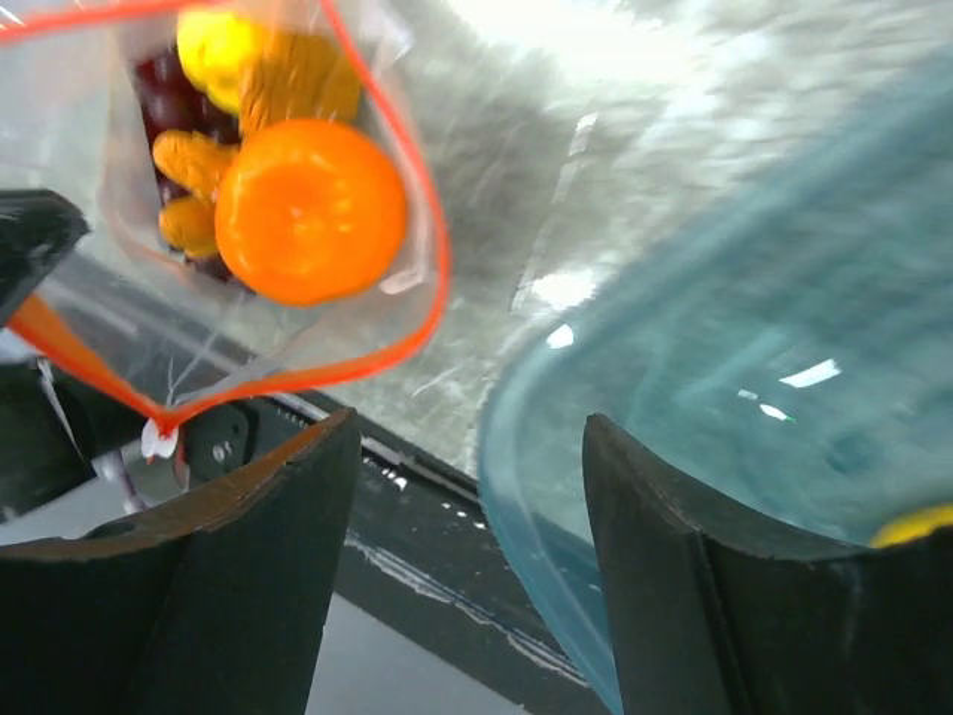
Input: Distance from the jaw tips to the orange round along the approach axis?
(A) 0.221 m (B) 0.124 m (C) 0.070 m
Output: B
Input: Where does the orange round sit, left or right, with respect to the gripper?
(A) right (B) left
Output: B
